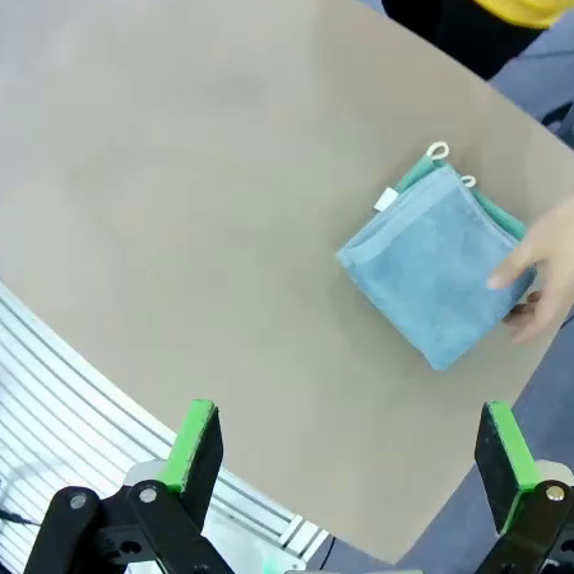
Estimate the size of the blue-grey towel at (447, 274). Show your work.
Physical span ≈ 17.5 cm
Opposite edges: (388, 208), (493, 326)
Span in pixels = sqrt((493 - 388)^2 + (326 - 208)^2) = 158 px
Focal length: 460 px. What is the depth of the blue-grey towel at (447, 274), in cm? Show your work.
Depth = focal length * physical span / span in pixels = 460 * 17.5 / 158 = 50.9 cm
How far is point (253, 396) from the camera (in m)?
0.515
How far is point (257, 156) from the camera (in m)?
0.538
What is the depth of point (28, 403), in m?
0.606
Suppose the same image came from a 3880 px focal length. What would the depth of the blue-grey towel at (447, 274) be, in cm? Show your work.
Depth = focal length * physical span / span in pixels = 3880 * 17.5 / 158 = 429.7 cm
